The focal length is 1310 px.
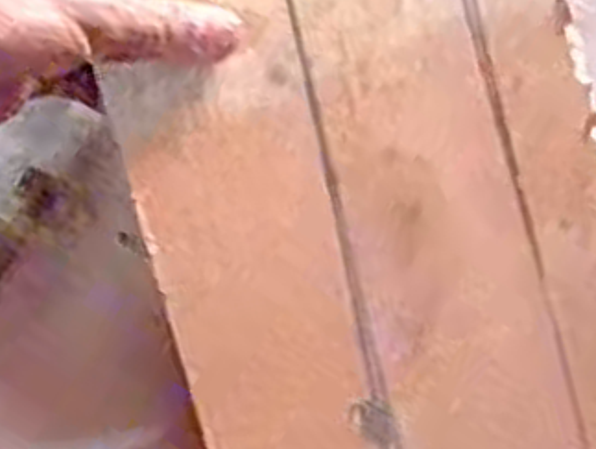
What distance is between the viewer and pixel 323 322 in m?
0.48

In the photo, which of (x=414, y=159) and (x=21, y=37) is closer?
(x=21, y=37)

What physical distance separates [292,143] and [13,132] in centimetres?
31.6

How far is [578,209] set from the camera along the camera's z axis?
487 millimetres

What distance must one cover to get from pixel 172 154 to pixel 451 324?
12.1 centimetres

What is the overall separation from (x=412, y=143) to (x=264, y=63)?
0.06 m

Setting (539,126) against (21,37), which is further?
(539,126)

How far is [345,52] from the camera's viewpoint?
1.552 feet

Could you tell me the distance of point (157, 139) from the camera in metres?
0.47

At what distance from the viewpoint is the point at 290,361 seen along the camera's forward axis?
1.587 ft

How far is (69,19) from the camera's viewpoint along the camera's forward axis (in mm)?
421

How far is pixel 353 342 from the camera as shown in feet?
1.59

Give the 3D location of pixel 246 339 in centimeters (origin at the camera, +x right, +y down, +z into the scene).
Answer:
(-1.9, 4.2, 48.1)

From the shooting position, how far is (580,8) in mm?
546

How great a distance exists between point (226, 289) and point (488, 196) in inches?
4.04

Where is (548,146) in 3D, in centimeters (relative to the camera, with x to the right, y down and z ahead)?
(9.4, -2.9, 48.4)

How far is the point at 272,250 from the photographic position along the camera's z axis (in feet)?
1.57

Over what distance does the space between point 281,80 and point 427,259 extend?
0.282 feet

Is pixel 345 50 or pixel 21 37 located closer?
pixel 21 37

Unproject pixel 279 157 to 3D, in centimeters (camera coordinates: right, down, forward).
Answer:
(-0.7, -2.4, 47.5)

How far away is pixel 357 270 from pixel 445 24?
9.6cm
